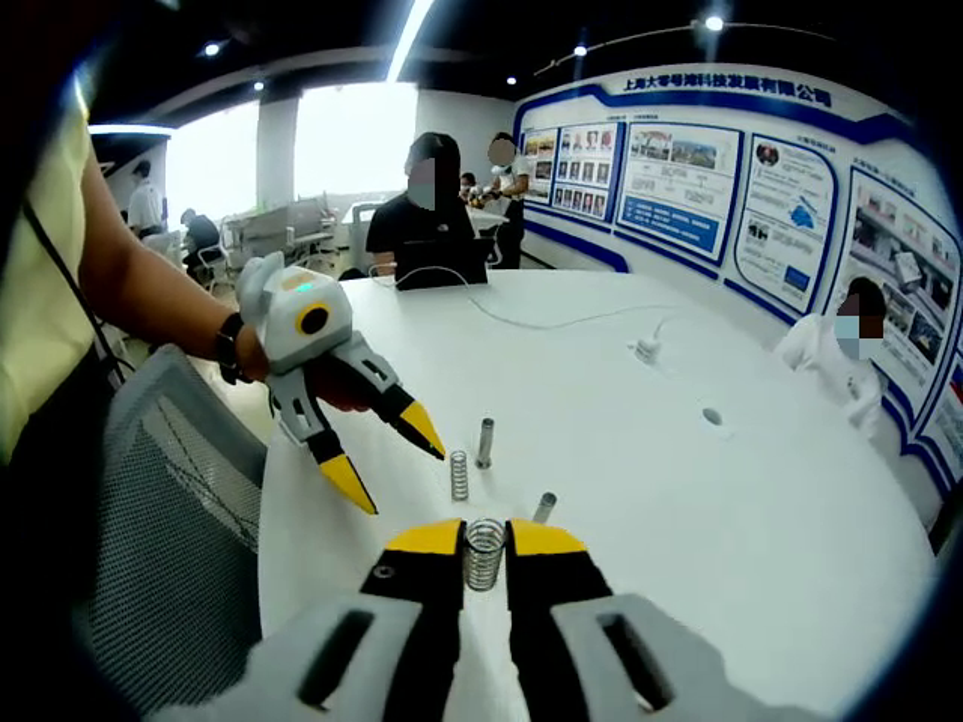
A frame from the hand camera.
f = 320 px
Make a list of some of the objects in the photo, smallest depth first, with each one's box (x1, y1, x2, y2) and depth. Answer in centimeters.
- black wristwatch: [215, 313, 251, 385]; 22.5 cm
- metal bolt: [475, 418, 495, 469]; 30.6 cm
- black laptop: [394, 238, 494, 290]; 71.2 cm
- gray mesh chair: [349, 202, 384, 277]; 145.4 cm

